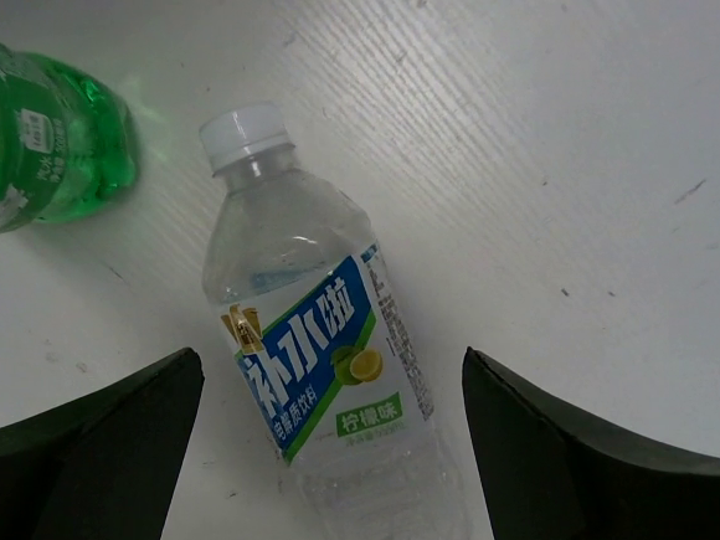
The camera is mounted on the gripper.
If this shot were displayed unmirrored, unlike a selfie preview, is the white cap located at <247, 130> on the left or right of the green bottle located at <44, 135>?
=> right
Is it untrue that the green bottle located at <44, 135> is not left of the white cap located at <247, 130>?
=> yes
